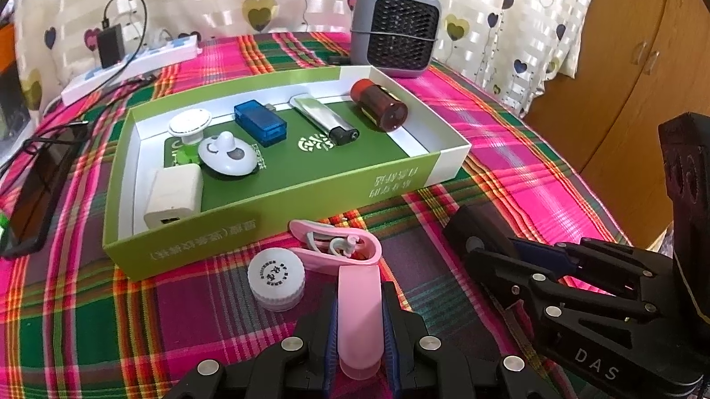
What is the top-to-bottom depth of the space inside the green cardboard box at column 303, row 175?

0.034 metres

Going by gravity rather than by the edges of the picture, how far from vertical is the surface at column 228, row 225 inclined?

0 degrees

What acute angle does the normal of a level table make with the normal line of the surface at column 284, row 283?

2 degrees

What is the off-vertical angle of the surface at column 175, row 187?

87 degrees

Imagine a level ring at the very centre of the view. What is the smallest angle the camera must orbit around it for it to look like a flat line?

46 degrees

